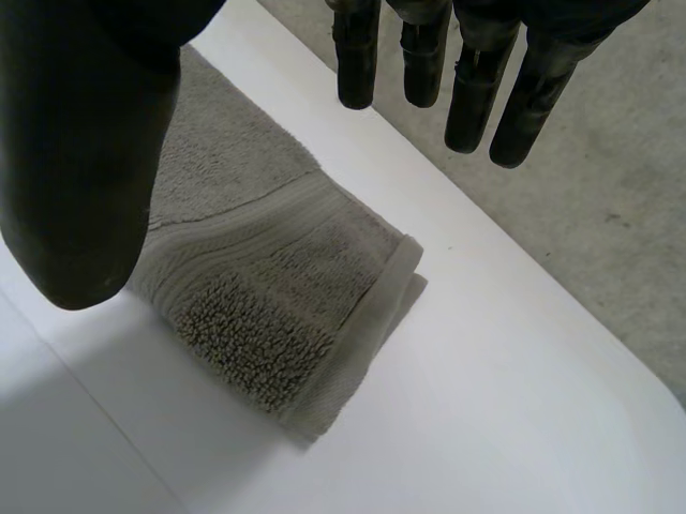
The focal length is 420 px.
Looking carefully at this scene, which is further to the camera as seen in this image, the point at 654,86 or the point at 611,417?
the point at 654,86

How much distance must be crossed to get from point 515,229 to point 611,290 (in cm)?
14.6

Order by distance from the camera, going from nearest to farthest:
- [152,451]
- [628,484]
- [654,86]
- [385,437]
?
[152,451]
[385,437]
[628,484]
[654,86]

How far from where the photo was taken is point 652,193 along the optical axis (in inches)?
19.85

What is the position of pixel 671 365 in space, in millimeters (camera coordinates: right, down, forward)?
(437, 148, 550)

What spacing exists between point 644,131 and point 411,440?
19.15 inches

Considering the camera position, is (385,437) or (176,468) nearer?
(176,468)

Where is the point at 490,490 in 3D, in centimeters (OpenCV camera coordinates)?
(8.0, 12.5, 22.0)

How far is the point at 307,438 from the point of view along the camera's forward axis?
0.589 ft

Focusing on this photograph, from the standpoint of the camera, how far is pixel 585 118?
0.512m

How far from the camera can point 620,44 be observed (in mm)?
475

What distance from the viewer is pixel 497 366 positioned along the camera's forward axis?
304 millimetres

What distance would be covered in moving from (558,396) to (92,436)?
1.067 ft

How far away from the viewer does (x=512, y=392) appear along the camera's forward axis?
0.293 metres

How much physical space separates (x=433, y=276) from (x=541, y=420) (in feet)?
0.419

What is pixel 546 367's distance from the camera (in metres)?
0.352

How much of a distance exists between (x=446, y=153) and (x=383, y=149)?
109mm

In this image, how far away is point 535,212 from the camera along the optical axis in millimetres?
571

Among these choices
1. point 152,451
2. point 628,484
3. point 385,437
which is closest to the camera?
point 152,451

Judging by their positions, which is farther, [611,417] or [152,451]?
[611,417]

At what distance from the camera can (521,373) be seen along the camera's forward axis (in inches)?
12.55

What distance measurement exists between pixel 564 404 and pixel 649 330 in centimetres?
32.1

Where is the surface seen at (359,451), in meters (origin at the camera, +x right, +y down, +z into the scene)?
(0.009, 0.090, 0.191)
